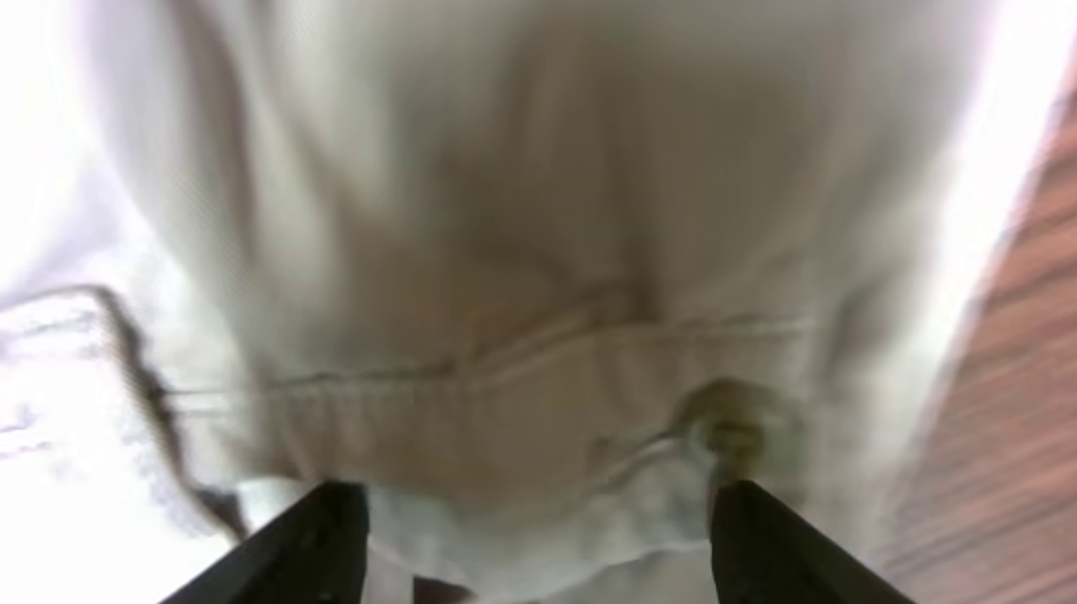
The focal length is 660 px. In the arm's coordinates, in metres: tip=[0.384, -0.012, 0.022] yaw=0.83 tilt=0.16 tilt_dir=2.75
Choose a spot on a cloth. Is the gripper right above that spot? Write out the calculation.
Cloth: pixel (487, 175)
Where the gripper would land: (545, 426)
Gap right in the picture ≈ -0.010 m
Gap up in the picture ≈ 0.045 m
Picture right, in the arm's axes = (cos(yaw), sin(yaw)) = (cos(0.83), sin(0.83)) = (0.675, 0.738)
Picture up, in the arm's axes = (-sin(yaw), cos(yaw)) = (-0.738, 0.675)
Move = gap right × picture right + gap up × picture up = -0.010 × (0.675, 0.738) + 0.045 × (-0.738, 0.675) = (-0.040, 0.023) m
Target = tip + move = (0.384, -0.012) + (-0.040, 0.023) = (0.344, 0.011) m
Distance to move = √((-0.040)² + 0.023²) = 0.046 m
Lined up (within 0.02 m)? 0.046 ≥ 0.02, so no
